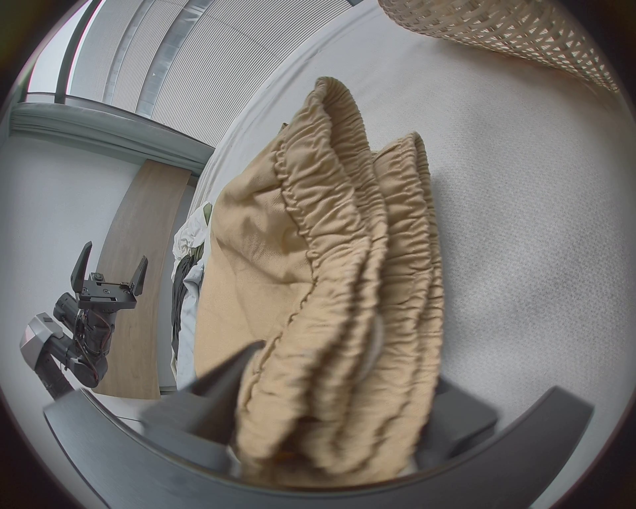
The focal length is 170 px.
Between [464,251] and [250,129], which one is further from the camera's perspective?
[250,129]

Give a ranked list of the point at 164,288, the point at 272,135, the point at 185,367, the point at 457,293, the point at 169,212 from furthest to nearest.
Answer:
the point at 169,212 > the point at 164,288 > the point at 185,367 > the point at 272,135 > the point at 457,293

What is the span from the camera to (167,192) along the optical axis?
903mm

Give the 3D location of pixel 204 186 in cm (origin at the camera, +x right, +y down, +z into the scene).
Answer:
(-53.7, -32.8, 69.6)

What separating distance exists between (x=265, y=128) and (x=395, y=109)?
287 millimetres

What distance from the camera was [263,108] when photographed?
34.8 centimetres

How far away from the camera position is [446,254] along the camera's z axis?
0.218ft

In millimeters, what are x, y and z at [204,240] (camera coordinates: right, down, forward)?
(-316, -41, 429)

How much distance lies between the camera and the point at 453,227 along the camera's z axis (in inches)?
2.56

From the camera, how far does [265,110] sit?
1.060 ft

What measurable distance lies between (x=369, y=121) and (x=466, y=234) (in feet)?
0.359

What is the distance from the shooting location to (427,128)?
7.6 cm

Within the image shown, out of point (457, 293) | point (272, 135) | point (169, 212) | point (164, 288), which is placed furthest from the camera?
point (169, 212)

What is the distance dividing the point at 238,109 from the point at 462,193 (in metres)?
1.352

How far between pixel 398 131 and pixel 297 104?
21.6cm

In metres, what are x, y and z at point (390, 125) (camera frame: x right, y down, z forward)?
(0.051, -0.090, 0.095)

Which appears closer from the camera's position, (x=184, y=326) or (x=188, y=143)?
(x=184, y=326)

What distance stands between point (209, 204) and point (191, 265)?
0.618ft

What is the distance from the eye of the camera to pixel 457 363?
0.173ft

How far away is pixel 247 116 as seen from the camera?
0.463 m

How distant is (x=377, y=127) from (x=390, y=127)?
0.44 inches

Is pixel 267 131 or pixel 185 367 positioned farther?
pixel 185 367

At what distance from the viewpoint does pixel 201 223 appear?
1.446 feet
